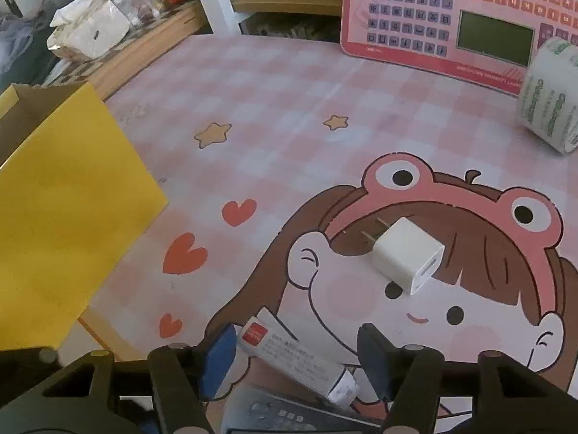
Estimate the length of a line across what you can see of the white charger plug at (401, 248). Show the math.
Real size ~ 3.1 cm
Opposite edges: (383, 273), (418, 226)
Apparent size = sqrt((418 - 383)**2 + (273 - 226)**2) = 59 px
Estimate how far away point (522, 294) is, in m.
0.169
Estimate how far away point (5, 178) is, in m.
0.148
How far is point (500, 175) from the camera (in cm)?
21.5
